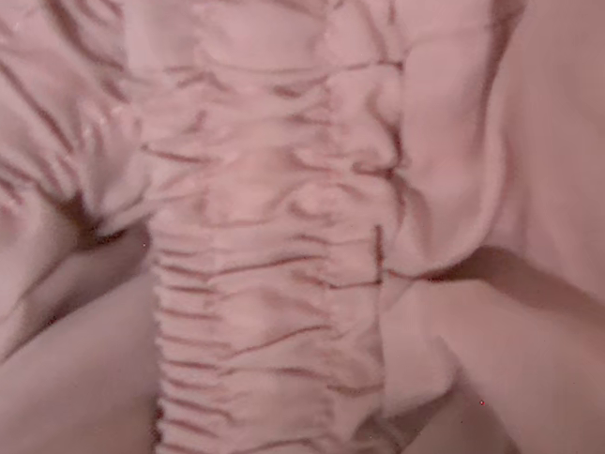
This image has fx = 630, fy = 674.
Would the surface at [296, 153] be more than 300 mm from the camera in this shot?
No.
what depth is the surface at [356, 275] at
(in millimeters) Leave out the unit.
110
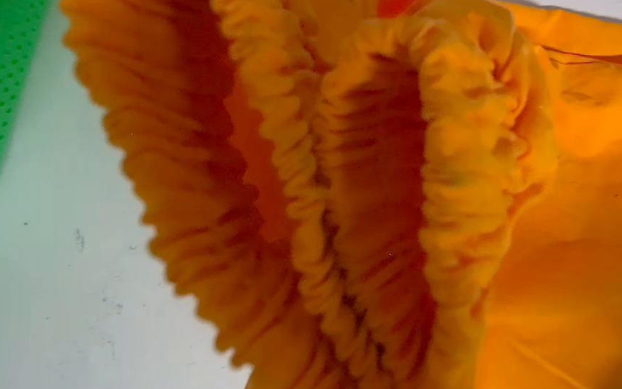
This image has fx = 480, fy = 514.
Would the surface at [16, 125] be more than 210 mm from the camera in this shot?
Yes.
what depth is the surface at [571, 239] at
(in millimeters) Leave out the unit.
291
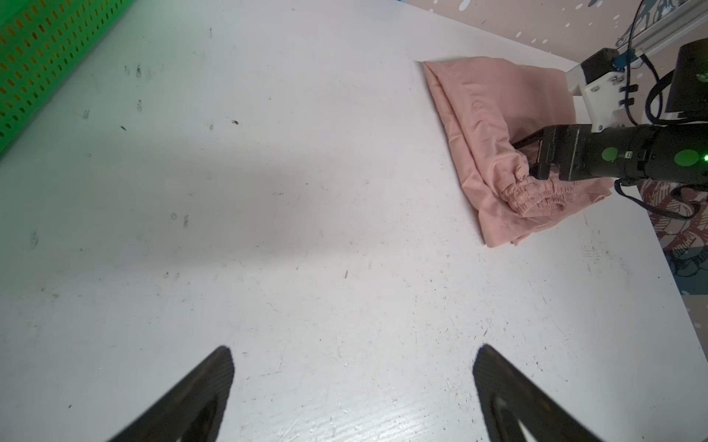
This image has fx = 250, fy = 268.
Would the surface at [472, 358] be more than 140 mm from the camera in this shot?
Yes.
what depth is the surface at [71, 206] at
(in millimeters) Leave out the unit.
201
